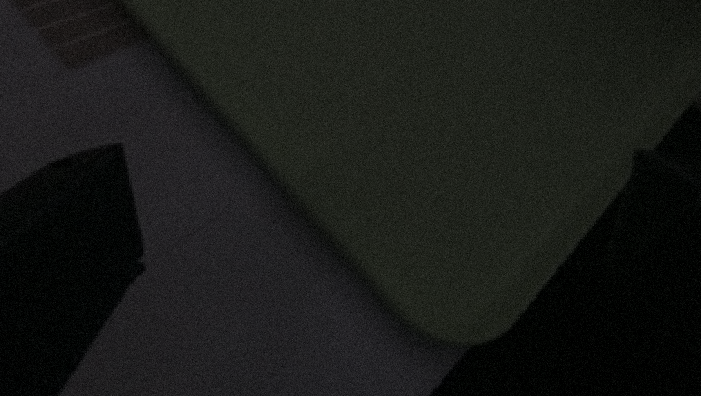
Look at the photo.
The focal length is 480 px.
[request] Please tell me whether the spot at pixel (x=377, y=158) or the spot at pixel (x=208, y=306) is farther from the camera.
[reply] the spot at pixel (x=377, y=158)
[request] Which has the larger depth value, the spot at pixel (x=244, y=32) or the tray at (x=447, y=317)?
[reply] the spot at pixel (x=244, y=32)
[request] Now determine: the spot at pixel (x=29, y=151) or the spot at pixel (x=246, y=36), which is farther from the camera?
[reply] the spot at pixel (x=246, y=36)
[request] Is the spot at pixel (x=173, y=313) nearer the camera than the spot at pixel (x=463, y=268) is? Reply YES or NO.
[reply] YES
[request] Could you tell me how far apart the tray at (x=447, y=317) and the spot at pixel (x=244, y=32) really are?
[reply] about 16 centimetres
